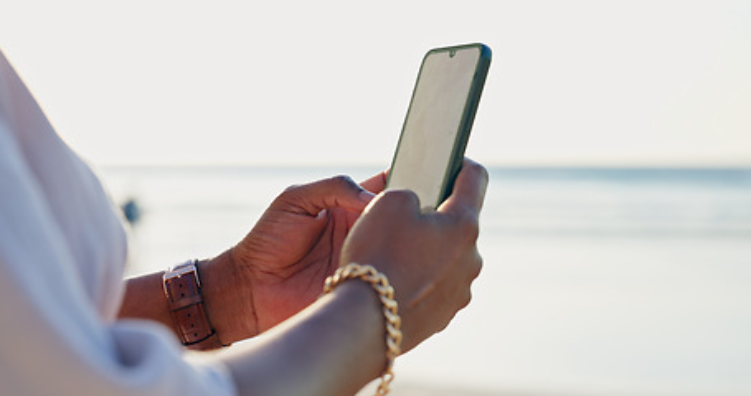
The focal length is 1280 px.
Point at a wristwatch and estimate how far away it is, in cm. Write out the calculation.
Location: (188, 307)
Endpoints: (175, 266), (203, 348)
Span in the image = sqrt((203 - 175)^2 + (348 - 266)^2) = 87 px
Actual span: about 6.1 cm
Distance = focal length * actual span / span in the image = 1280 * 6.1 / 87 = 89.7 cm
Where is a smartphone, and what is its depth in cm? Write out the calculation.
Location: (439, 122)
Endpoints: (421, 208), (464, 45)
Span in the image = sqrt((464 - 421)^2 + (208 - 45)^2) = 169 px
Actual span: about 11.2 cm
Distance = focal length * actual span / span in the image = 1280 * 11.2 / 169 = 84.8 cm
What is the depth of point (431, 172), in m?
0.84
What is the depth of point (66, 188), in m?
0.59
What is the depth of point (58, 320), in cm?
52.8
